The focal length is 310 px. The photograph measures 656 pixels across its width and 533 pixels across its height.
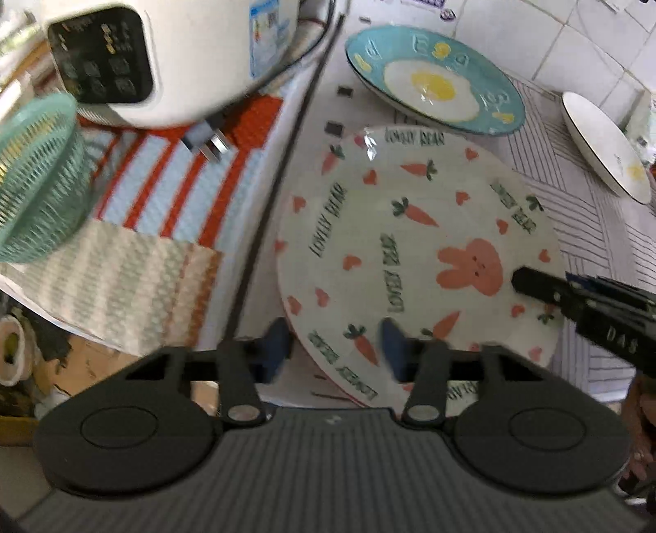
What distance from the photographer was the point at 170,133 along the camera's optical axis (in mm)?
211

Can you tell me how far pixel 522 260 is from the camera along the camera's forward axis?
0.192 meters

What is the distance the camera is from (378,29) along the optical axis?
26.7 cm

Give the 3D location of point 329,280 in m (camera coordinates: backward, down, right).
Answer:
(-0.166, 0.011, -0.002)

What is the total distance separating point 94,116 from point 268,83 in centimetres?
16.3

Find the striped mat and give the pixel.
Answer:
(595,230)

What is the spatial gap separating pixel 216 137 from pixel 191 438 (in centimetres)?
20.6

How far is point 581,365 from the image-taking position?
179mm

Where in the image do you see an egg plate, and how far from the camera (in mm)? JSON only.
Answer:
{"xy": [435, 82], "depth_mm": 269}

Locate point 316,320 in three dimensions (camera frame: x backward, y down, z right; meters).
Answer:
(-0.149, 0.030, -0.007)

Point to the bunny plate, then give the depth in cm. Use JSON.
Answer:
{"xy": [414, 246], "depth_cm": 19.0}

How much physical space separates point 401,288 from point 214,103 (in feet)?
0.610

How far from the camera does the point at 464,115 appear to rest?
256 mm

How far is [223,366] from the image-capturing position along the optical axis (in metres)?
0.079

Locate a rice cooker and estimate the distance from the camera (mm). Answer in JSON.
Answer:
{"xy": [172, 53], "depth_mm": 139}

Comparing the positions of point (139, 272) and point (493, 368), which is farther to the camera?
point (139, 272)

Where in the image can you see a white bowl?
[607,148]

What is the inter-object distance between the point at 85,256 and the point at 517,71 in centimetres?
53.8

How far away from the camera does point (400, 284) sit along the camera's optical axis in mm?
179

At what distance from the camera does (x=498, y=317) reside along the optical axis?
0.581 ft

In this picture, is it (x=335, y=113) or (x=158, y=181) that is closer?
(x=158, y=181)
